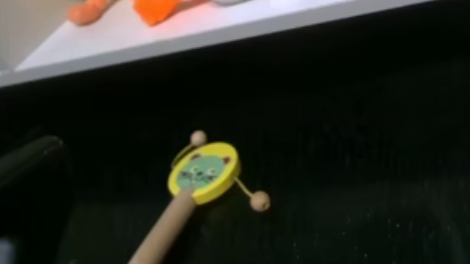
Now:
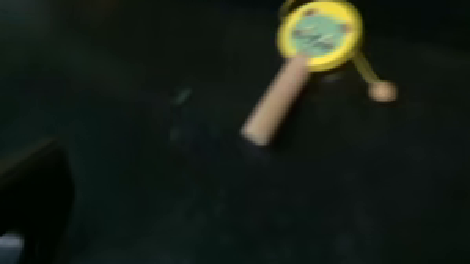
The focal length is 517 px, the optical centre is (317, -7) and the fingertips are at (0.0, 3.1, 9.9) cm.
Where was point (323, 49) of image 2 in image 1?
[207, 180]
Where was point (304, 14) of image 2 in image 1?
[191, 159]
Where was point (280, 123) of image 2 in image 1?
[166, 253]
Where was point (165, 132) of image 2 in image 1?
out of view
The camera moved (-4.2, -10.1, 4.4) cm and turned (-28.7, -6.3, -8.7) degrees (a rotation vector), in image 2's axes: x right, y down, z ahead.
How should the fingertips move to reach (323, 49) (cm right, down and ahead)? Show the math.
In image 1: (207, 180)
Lens distortion: small
With the camera's turn undone = (207, 180) rotated by (28.7, 6.3, 8.7) degrees = (264, -101)
Shift in y = -101 − 49 = -150 px
Pixels from centre = -101 − (-7) = -94 px
Depth = (focal length × move down − pixels from centre × move ahead) / shift = (517 × (-10.1) − (-94) × 4.4) / (-150) = (-5221.7 − (-413.6)) / (-150) = -4808.1 / (-150) = 32.1 cm
Right of the camera = (x − centre x) × depth / focal length = (323 − 317) × 32.1 / 517 = 0.4 cm
Down from the camera = (y − centre y) × depth / focal length = (49 − (-7)) × 32.1 / 517 = 3.5 cm
Offset = (right, down, depth) − fingertips = (0.4, 3.5, 32.1) − (0.0, 3.1, 9.9) = (0.4, 0.4, 22.2) cm
Between the fingers? no
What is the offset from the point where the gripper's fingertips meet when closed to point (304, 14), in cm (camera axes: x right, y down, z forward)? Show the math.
In image 1: (191, 159)
Lens distortion: small
With the camera's turn undone = (191, 159) rotated by (28.7, 6.3, 8.7) degrees = (250, -122)
Shift in y = -122 − 14 = -136 px
Pixels from centre = -122 − (-7) = -115 px
Depth = (focal length × move down − pixels from centre × move ahead) / shift = (517 × (-10.1) − (-115) × 4.4) / (-136) = (-5221.7 − (-506)) / (-136) = -4715.7 / (-136) = 34.7 cm
Right of the camera = (x − centre x) × depth / focal length = (304 − 317) × 34.7 / 517 = -0.9 cm
Down from the camera = (y − centre y) × depth / focal length = (14 − (-7)) × 34.7 / 517 = 1.4 cm
Offset = (right, down, depth) − fingertips = (-0.9, 1.4, 34.7) − (0.0, 3.1, 9.9) = (-0.9, -1.7, 24.8) cm
Between the fingers? no
